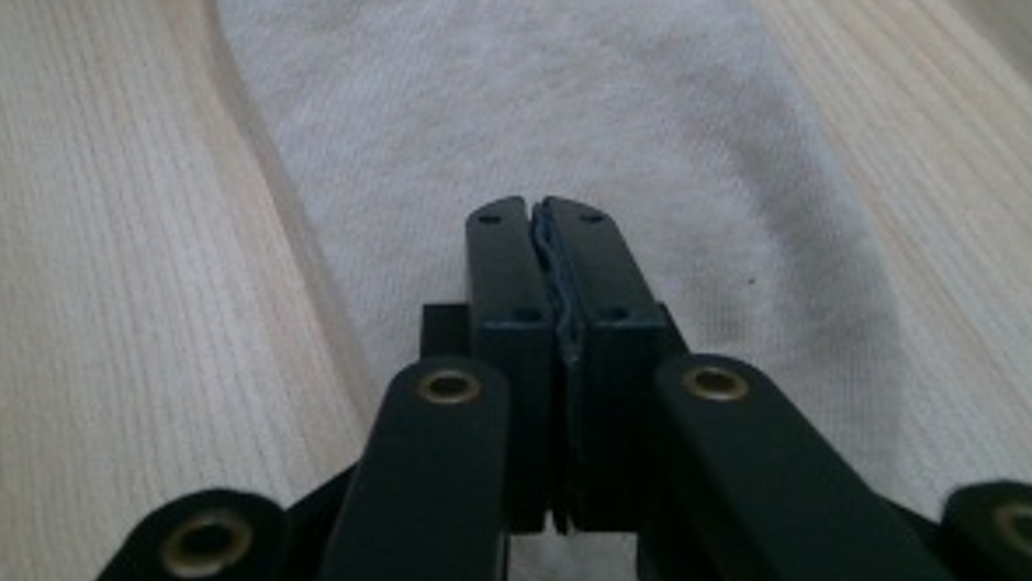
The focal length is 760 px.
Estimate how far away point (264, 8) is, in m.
0.155
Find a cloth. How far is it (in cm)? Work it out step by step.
Location: (498, 36)
Opposite edges: (326, 273), (781, 56)
Size in the image = √((781 - 326)² + (273 - 56)²) = 504 px
Physical size ≈ 9.1 cm
Distance = focal length · physical size / size in the image = 760 · 9.1 / 504 = 13.7 cm
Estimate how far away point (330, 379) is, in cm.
12.4
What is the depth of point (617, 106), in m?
0.140
